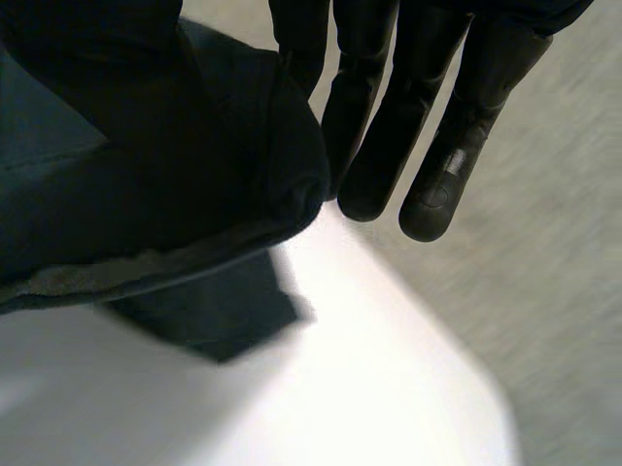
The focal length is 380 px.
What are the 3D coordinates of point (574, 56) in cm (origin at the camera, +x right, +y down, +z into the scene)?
(35.4, -22.9, 50.2)

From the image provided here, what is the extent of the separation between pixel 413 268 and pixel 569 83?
0.341m

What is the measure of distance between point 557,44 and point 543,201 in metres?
0.212

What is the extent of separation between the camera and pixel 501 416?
1.891 ft

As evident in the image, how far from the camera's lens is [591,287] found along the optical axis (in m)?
0.548

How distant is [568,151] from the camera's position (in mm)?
526

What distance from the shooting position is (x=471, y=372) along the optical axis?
0.609m

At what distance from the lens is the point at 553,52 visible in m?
0.510

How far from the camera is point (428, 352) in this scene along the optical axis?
1.776 feet

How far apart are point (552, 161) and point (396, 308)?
0.999 ft

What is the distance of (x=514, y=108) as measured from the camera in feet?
1.770

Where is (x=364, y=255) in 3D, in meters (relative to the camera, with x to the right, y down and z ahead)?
(0.094, 0.043, 0.631)

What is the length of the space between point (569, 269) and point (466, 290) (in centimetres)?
14.5

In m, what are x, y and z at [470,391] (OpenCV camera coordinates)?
(0.238, 0.237, 0.554)

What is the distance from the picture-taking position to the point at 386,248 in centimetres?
65.2

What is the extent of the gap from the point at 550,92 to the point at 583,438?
1.740ft

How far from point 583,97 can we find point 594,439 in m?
0.514

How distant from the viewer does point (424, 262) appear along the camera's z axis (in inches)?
24.95
